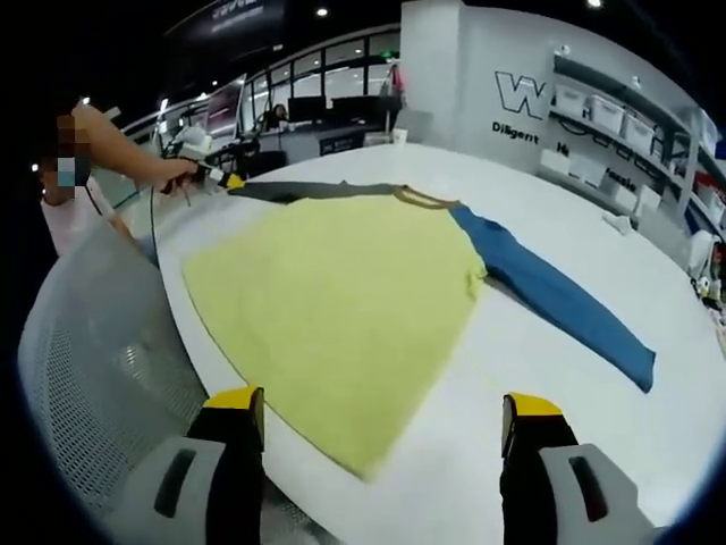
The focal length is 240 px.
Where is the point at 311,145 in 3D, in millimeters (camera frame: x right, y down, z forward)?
(-637, -1350, 2013)

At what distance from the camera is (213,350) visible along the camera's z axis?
18.9 centimetres

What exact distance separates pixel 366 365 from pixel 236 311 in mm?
152

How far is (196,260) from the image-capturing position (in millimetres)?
298

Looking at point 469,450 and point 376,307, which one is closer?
point 469,450

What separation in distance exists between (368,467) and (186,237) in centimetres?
48.8

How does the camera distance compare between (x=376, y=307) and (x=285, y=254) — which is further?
(x=285, y=254)

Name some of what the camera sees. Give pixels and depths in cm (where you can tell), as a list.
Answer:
- grey sleeve (306, 191): 48.7 cm
- table (613, 426)
- blue sleeve (556, 295): 24.6 cm
- shirt (340, 295): 24.8 cm

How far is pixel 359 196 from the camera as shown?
44.9cm

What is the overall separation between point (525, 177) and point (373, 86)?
11.086 feet

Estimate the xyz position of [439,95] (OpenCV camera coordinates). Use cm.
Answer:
(65.9, -196.6, 188.2)

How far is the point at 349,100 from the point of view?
2.883 metres

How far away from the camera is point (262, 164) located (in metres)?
2.342

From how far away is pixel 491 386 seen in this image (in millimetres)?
169

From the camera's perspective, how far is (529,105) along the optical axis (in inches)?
61.24

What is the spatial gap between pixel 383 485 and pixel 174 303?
0.313 meters

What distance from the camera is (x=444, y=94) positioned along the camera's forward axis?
6.063 feet

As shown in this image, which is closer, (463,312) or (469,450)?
(469,450)
